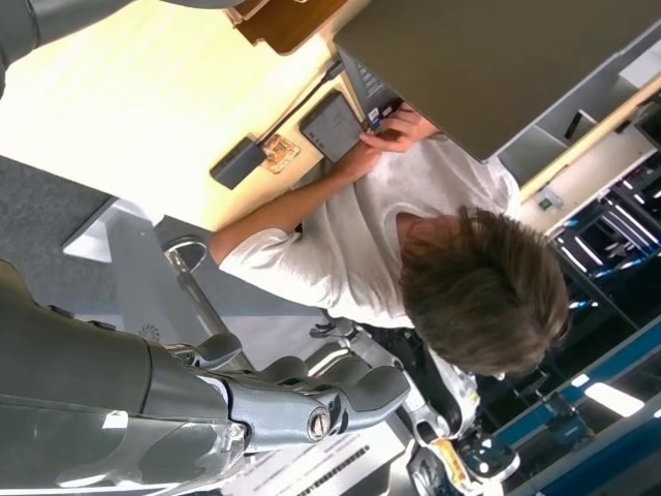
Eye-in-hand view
the point at (627, 465) depth (from camera):
3.1 m.
the point at (510, 22) depth value:
0.4 m.
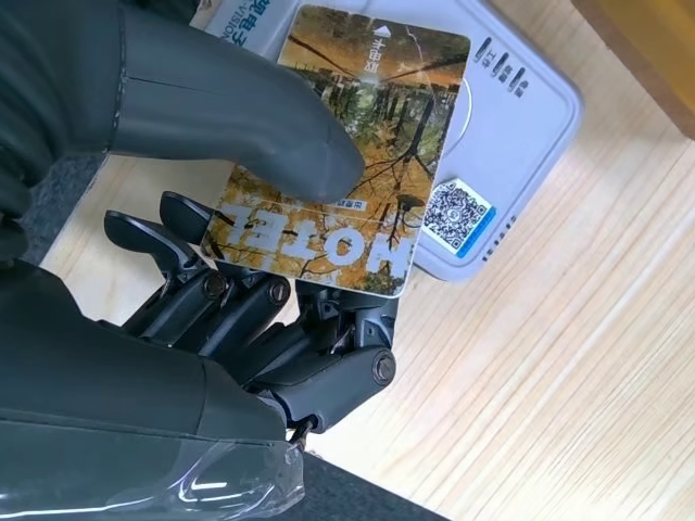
the point at (128, 186) depth (from camera):
0.2 m.
the point at (632, 351) depth value:
0.2 m.
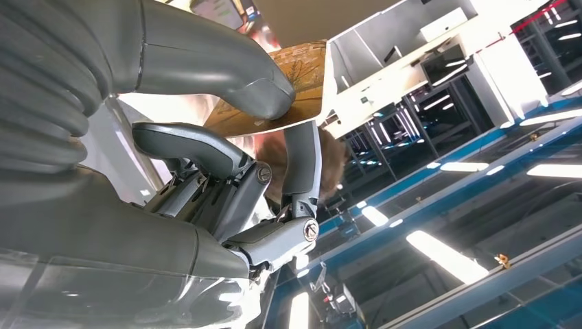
the point at (348, 77) depth (from camera):
2.5 m.
the point at (378, 90) depth value:
2.7 m.
